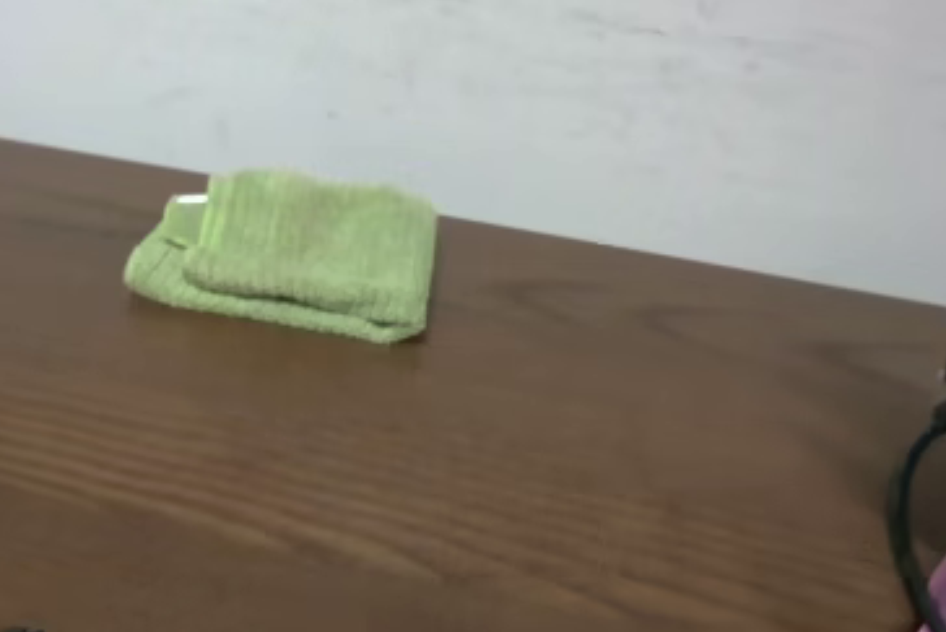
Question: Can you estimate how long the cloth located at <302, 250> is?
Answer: approx. 15.9 cm

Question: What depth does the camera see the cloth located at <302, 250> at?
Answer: approx. 48.2 cm

